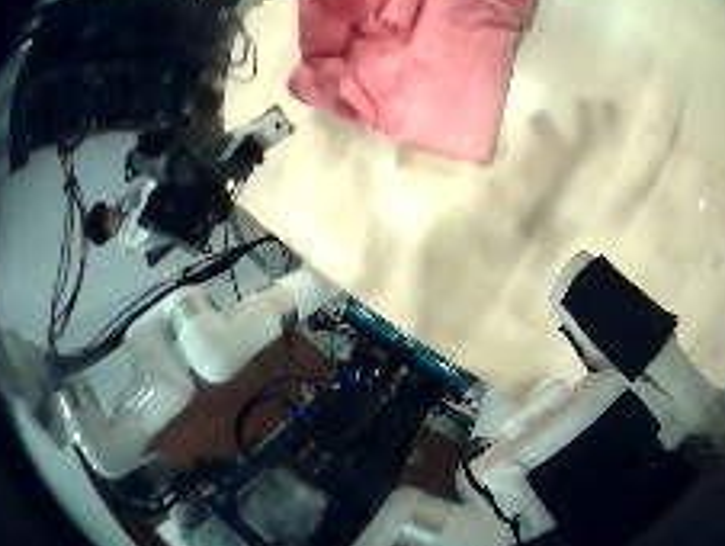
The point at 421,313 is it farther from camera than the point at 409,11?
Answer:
Yes.
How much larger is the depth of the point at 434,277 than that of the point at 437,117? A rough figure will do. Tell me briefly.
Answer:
Measured from the camera, the point at 434,277 sits behind the point at 437,117 by 14 cm.
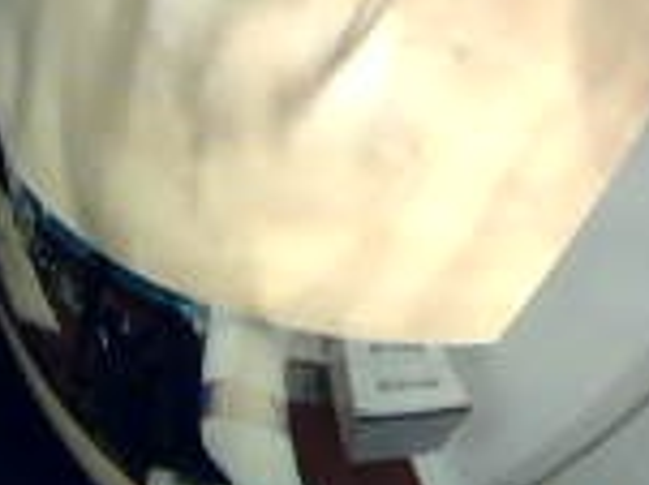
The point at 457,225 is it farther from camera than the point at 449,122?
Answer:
Yes.
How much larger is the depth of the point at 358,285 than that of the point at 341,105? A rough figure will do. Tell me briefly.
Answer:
Measured from the camera, the point at 358,285 sits behind the point at 341,105 by 13 cm.
